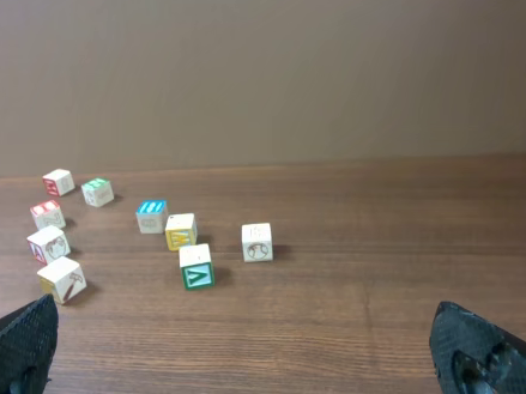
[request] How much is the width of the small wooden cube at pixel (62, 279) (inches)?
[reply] 1.5 in
